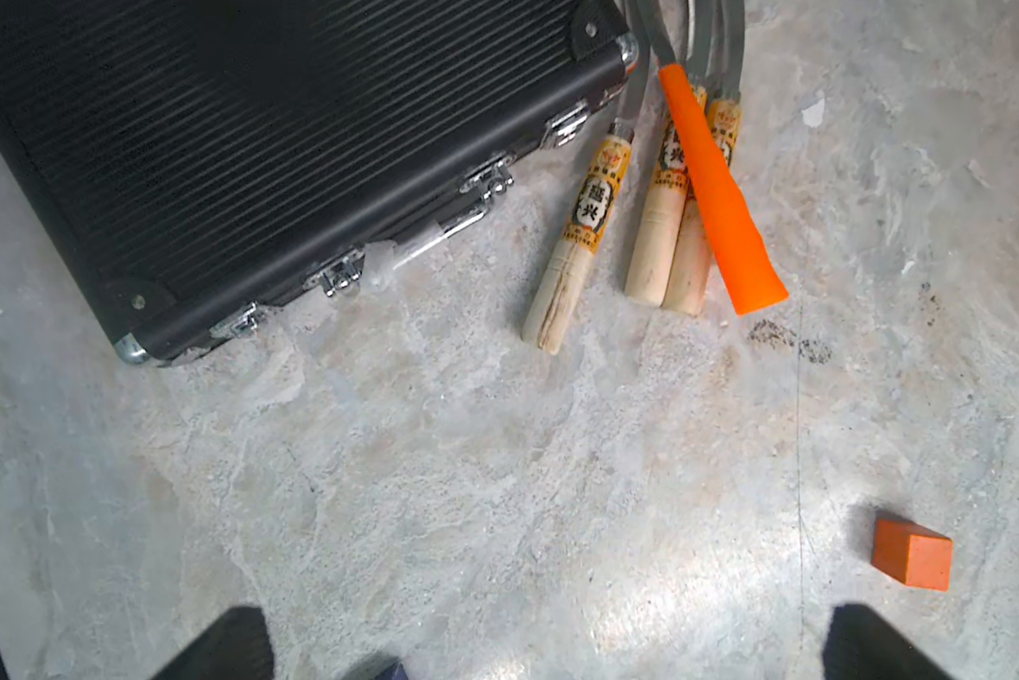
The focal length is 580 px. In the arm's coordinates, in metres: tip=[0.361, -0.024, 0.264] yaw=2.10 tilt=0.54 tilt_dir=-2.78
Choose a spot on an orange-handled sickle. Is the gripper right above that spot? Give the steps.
Orange-handled sickle: pixel (755, 288)
Spot straight below the gripper: (504, 415)
Offset right in the image ≈ 0.136 m
Offset up in the image ≈ 0.068 m
Image right, in the arm's axes = (cos(yaw), sin(yaw)) = (cos(2.10), sin(2.10)) = (-0.505, 0.863)
Image up, in the arm's axes = (-sin(yaw), cos(yaw)) = (-0.863, -0.505)
Move = offset right · image right + offset up · image up = 0.136 · (-0.505, 0.863) + 0.068 · (-0.863, -0.505) = (-0.127, 0.083) m
New position = tip + move = (0.361, -0.024) + (-0.127, 0.083) = (0.234, 0.059) m
Length of the move = √((-0.127)² + 0.083²) = 0.152 m
Lined up (within 0.02 m)? 0.152 ≥ 0.02, so no
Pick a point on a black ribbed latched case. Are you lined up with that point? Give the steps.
Black ribbed latched case: pixel (306, 17)
Spot straight below the gripper: (504, 415)
Offset right in the image ≈ -0.099 m
Offset up in the image ≈ 0.193 m
Image right, in the arm's axes = (cos(yaw), sin(yaw)) = (cos(2.10), sin(2.10)) = (-0.505, 0.863)
Image up, in the arm's axes = (-sin(yaw), cos(yaw)) = (-0.863, -0.505)
Move = offset right · image right + offset up · image up = -0.099 · (-0.505, 0.863) + 0.193 · (-0.863, -0.505) = (-0.117, -0.183) m
New position = tip + move = (0.361, -0.024) + (-0.117, -0.183) = (0.244, -0.207) m
Length of the move = √((-0.117)² + (-0.183)²) = 0.217 m
Lined up (within 0.02 m)? 0.217 ≥ 0.02, so no
